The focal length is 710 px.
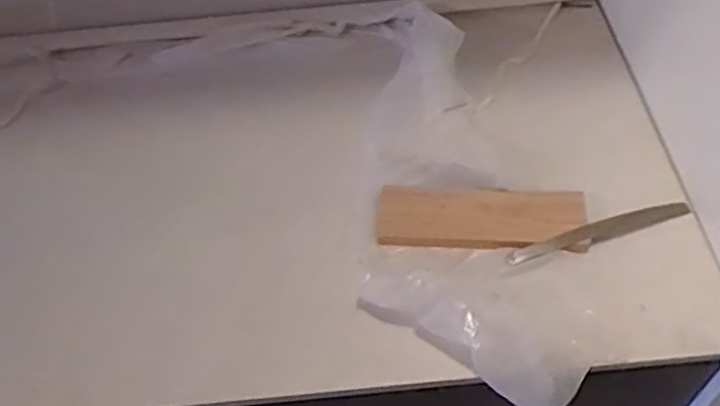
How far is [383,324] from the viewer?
29.92 inches

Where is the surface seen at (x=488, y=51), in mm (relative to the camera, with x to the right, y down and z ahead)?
(180, -212, 993)

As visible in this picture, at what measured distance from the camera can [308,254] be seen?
80.2cm

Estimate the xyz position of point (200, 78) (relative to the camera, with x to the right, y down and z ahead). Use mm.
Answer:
(-237, -185, 1055)

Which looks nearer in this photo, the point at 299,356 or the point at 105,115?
the point at 299,356

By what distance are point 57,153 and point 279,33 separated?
0.387m

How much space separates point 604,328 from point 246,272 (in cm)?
38.4

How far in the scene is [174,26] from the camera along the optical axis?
104.2 cm

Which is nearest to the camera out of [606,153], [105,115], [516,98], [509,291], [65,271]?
[509,291]

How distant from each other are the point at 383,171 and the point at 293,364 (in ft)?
0.832

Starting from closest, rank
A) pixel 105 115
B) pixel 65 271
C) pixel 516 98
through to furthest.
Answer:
pixel 516 98 → pixel 105 115 → pixel 65 271

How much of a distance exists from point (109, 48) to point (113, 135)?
13.3 centimetres

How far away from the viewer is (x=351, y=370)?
0.749m

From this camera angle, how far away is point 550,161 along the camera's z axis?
2.782 feet

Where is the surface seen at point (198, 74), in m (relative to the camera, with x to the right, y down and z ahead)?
(-0.239, -0.190, 1.050)

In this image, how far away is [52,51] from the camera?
3.462 ft

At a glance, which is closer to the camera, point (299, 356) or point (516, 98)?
point (299, 356)

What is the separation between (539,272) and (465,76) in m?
0.309

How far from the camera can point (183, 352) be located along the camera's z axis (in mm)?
739

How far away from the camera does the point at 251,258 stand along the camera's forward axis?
2.584 ft

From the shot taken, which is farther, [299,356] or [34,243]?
[34,243]

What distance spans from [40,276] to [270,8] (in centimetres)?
60.1

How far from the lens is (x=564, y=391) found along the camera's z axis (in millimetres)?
685
